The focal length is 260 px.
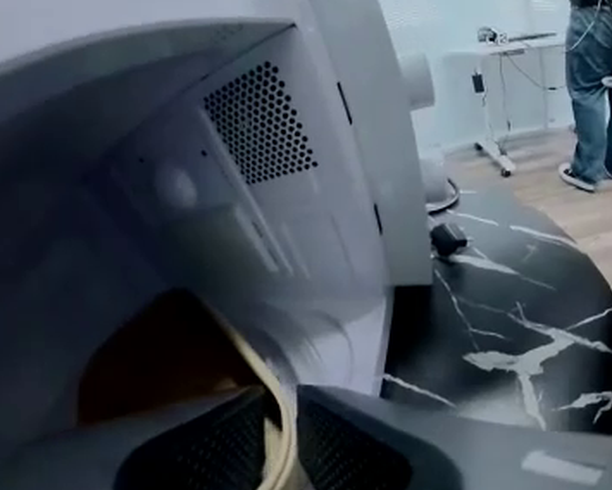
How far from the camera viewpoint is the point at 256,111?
0.432 feet

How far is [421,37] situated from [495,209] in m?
1.909

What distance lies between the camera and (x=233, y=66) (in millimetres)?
118

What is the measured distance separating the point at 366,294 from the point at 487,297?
10.5 cm

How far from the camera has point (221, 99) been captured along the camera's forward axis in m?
0.130

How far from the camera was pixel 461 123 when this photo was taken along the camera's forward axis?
174.7 cm

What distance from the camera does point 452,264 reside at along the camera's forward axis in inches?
9.15

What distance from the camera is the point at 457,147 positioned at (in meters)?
1.861

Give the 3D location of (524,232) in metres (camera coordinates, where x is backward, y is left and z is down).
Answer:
(-0.228, -0.228, -0.017)

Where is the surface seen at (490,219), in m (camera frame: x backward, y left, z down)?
(-0.261, -0.207, -0.031)

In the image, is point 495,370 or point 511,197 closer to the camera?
point 495,370

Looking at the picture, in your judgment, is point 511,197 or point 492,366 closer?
point 492,366

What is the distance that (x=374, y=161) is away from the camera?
16.0 cm

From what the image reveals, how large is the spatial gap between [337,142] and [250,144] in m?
0.049

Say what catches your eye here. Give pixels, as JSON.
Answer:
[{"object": "food container", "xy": [150, 366]}, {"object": "microwave", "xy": [140, 83]}]

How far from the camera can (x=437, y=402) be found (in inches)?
5.78

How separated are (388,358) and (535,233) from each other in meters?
0.203

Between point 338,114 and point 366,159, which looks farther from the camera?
point 366,159
